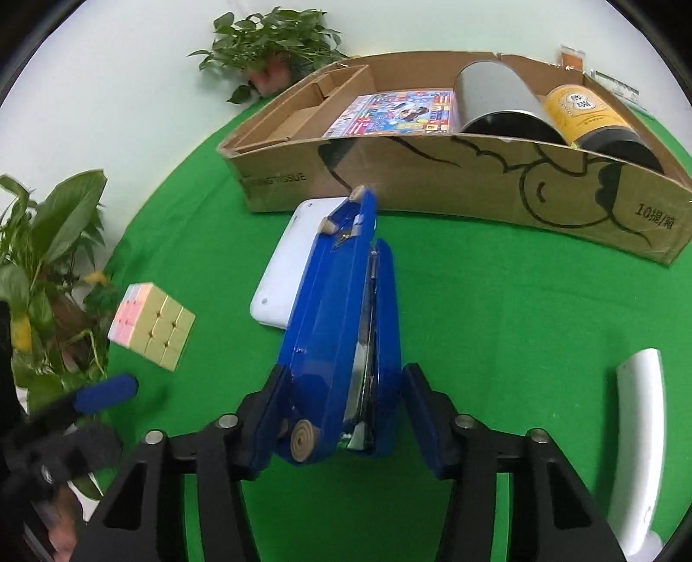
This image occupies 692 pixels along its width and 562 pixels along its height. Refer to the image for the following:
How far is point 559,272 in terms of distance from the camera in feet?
0.424

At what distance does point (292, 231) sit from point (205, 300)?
0.100 meters

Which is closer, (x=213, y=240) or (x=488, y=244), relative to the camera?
(x=488, y=244)

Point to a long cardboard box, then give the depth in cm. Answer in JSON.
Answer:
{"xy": [432, 172], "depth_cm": 15.6}

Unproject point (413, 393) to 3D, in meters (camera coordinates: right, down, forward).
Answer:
(0.024, 0.035, 0.093)

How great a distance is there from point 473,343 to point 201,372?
0.617 feet

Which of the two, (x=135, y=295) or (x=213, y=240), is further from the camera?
(x=213, y=240)

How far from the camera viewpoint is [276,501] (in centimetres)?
11.8

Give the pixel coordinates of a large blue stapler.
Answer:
[341, 341]

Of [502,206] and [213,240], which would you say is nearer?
[502,206]

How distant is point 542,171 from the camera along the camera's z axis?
0.119 metres

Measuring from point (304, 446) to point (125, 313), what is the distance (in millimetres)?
192

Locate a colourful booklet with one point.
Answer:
(398,112)

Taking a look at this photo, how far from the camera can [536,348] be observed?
117 millimetres

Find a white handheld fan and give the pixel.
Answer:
(640, 445)

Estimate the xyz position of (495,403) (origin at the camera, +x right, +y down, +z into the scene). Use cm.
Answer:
(7.4, 5.3, 11.2)

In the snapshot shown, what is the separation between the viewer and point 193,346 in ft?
0.628

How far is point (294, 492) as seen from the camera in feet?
0.388

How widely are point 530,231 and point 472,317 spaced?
80 millimetres

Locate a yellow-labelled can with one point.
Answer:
[593, 117]

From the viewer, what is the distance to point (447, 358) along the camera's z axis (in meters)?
0.132

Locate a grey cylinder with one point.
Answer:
[497, 99]

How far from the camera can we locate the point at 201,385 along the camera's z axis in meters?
0.171
